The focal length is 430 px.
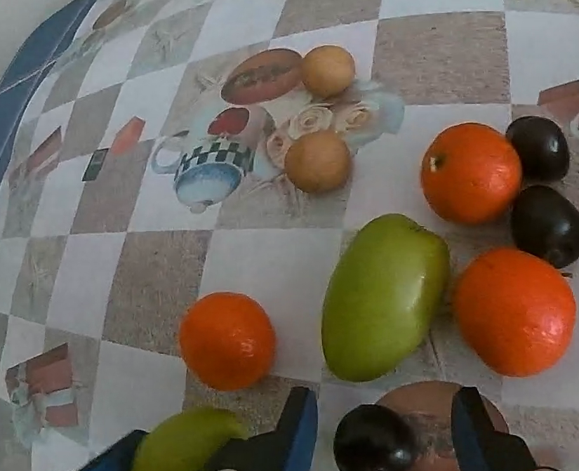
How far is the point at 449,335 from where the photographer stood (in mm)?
137

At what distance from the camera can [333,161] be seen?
0.166 metres

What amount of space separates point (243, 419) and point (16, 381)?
200 mm

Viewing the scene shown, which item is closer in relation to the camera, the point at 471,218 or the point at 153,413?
the point at 471,218

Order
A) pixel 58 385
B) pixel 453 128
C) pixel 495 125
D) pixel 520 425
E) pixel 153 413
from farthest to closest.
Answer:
pixel 58 385
pixel 153 413
pixel 495 125
pixel 453 128
pixel 520 425

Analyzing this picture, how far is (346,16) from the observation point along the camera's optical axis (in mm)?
220

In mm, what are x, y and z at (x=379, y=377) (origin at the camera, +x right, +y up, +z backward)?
(31, -50, -143)

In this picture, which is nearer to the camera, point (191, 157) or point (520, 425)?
point (520, 425)

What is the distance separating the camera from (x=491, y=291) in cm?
10.6

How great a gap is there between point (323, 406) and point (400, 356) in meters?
0.041

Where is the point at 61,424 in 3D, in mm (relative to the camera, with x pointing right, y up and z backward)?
(-141, -103, -213)

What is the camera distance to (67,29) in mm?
463

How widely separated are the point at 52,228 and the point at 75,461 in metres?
0.159

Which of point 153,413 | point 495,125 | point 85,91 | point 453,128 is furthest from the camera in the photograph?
point 85,91

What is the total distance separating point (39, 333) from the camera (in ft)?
0.815

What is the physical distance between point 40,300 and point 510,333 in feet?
0.922

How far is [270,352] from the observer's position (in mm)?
151

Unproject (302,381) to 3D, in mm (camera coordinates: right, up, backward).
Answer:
(4, -55, -156)

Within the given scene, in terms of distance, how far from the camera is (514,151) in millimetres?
126

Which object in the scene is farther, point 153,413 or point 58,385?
point 58,385

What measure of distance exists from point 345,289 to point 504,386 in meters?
0.063

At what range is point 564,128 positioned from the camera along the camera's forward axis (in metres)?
0.144

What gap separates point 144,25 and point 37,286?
0.225 meters
